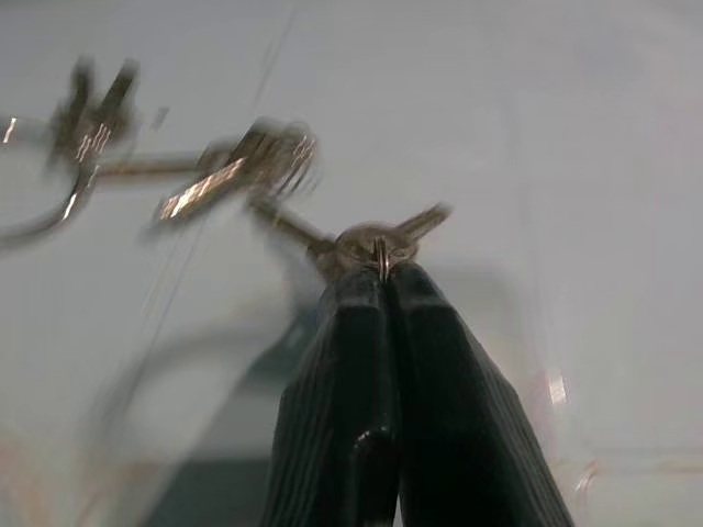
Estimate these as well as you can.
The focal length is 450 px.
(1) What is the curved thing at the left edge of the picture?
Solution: It is part of a shiny, curved metal ring or hoop.
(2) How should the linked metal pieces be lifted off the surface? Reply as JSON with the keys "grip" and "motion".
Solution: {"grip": "hold one metal piece firmly between the jaws", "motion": "lift slowly so the linked pieces follow without snagging"}
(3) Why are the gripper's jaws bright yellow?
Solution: The gripper's jaws aren't yellow; they are black or very dark.
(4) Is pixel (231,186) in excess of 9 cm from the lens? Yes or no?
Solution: yes
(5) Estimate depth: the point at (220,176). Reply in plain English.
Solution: The distance between the lens and the point at (220,176) is 13.3 cm.
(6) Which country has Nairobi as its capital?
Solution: Kenya
